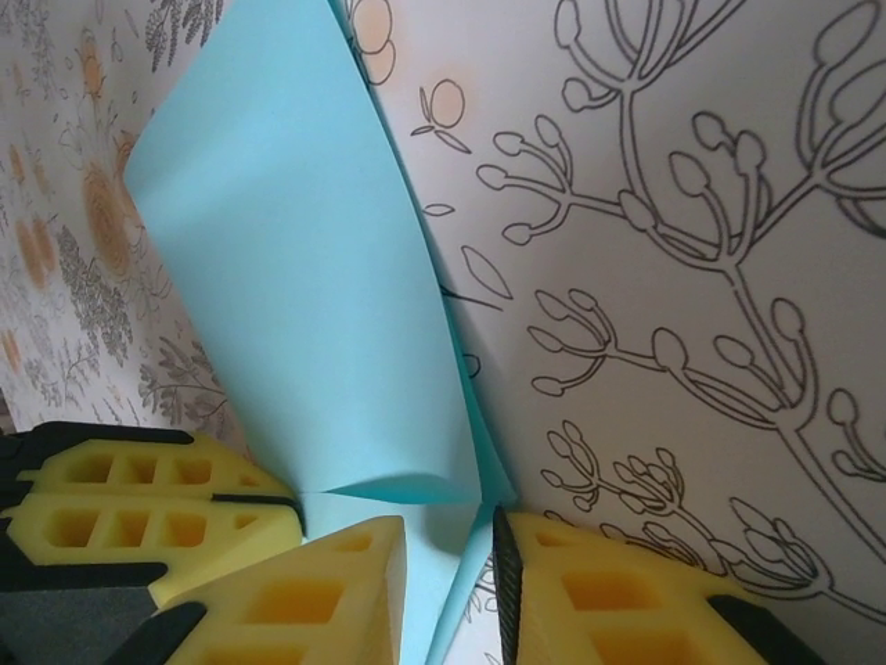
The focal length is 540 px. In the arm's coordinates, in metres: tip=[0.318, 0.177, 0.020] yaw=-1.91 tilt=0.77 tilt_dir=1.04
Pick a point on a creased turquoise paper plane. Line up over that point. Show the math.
Creased turquoise paper plane: pixel (266, 183)
Where the gripper would land: (482, 517)
Offset right in the image: about -0.057 m
Offset up in the image: about 0.058 m
Image right, in the arm's axes = (cos(yaw), sin(yaw)) = (cos(-1.91), sin(-1.91)) = (-0.333, -0.943)
Image up, in the arm's axes = (-sin(yaw), cos(yaw)) = (0.943, -0.333)
Move = offset right * image right + offset up * image up = -0.057 * (-0.333, -0.943) + 0.058 * (0.943, -0.333) = (0.074, 0.034) m
Goal = tip + move = (0.318, 0.177) + (0.074, 0.034) = (0.392, 0.211) m
Distance to move = sqrt(0.074^2 + 0.034^2) = 0.081 m
Lined up before the move (within 0.02 m)? 0.081 >= 0.02, so no
